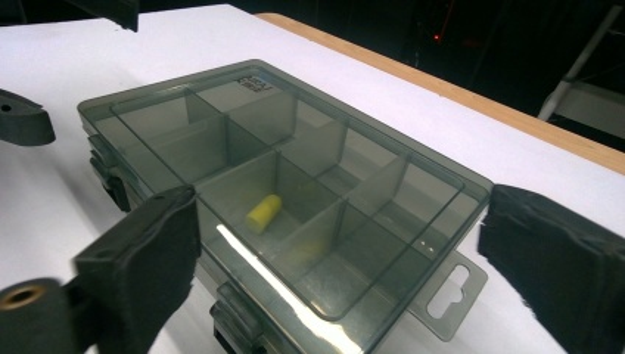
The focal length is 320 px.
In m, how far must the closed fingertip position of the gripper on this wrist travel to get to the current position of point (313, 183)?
0.052

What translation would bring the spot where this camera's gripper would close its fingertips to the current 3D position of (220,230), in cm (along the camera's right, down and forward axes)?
(-4.5, 1.4, 1.3)

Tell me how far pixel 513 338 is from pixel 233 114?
7.70 inches

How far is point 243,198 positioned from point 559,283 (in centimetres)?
14.1

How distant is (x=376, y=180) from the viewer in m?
0.172

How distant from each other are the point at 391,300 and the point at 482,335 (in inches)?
3.06

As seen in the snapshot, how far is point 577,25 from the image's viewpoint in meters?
1.409

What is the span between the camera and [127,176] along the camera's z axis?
0.159 metres

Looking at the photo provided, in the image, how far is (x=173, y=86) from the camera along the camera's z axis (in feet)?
0.700

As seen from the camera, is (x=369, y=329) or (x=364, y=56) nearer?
(x=369, y=329)

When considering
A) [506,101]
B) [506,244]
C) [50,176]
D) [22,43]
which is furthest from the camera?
[506,101]

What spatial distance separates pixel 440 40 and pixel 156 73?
1874 millimetres

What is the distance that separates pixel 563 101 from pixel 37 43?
5.571 ft

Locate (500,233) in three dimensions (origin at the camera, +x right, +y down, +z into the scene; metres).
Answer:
(0.050, 0.015, 0.084)

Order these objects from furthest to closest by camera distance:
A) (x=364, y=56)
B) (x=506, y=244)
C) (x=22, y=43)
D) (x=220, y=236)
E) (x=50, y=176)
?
(x=364, y=56)
(x=22, y=43)
(x=50, y=176)
(x=220, y=236)
(x=506, y=244)

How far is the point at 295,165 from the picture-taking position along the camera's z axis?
0.168 metres

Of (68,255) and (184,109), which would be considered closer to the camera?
(68,255)

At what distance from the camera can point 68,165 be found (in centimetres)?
21.0

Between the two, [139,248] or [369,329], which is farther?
[369,329]

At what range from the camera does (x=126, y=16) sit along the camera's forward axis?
19.3cm

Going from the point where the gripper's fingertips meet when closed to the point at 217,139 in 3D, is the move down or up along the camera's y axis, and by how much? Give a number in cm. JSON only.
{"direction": "up", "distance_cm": 3.0}

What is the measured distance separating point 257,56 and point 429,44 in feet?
5.797

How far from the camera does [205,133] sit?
195 mm

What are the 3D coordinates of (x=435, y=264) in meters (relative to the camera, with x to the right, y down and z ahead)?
(0.048, 0.034, 0.124)

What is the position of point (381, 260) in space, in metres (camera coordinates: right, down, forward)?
(0.030, 0.037, 0.141)

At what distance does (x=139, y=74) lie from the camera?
31.9cm

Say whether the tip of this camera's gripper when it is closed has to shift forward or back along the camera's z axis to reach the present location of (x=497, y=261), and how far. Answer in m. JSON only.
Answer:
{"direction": "back", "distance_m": 0.026}
